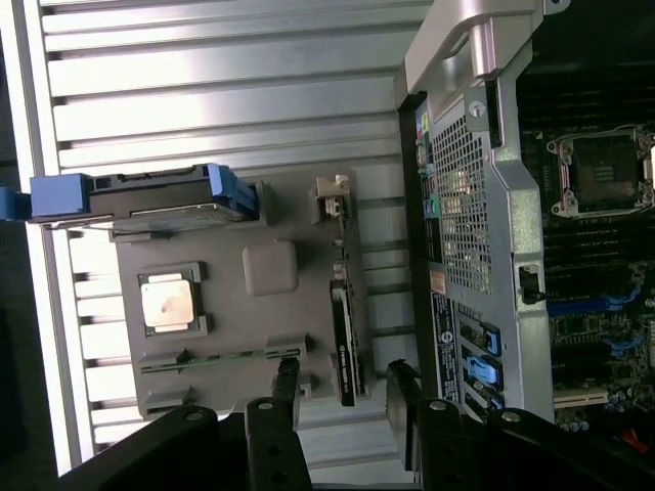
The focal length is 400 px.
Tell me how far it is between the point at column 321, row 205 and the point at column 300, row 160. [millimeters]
About 63mm
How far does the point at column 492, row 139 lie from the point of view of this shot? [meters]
About 0.219m
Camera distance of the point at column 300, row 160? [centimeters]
About 37.0cm
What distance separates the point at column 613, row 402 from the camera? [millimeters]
About 361mm
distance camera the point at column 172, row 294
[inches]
About 13.6in
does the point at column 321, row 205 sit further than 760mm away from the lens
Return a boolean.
False
